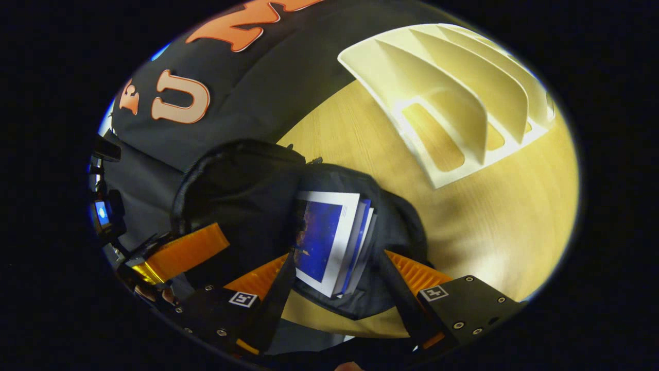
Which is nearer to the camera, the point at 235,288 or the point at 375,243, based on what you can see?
the point at 235,288

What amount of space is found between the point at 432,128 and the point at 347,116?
0.231 m

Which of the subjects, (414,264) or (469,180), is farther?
(469,180)

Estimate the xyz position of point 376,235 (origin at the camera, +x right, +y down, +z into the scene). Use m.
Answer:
(0.054, 0.060, 0.183)

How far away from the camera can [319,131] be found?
0.446 meters

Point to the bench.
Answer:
(493, 217)

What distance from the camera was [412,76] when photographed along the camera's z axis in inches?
7.70

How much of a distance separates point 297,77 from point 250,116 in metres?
0.237

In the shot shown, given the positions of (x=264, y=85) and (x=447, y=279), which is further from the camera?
(x=264, y=85)

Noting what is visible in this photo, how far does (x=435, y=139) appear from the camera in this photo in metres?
0.210

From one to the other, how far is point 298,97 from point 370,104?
0.873 feet

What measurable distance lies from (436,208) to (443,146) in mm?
106

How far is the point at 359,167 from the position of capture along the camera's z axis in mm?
296

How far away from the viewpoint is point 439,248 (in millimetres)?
163

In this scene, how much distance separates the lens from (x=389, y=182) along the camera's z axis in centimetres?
24.7

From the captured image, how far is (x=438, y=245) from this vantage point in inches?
6.53

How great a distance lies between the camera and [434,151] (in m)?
0.208

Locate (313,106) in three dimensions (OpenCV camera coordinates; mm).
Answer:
(-63, -343, 528)
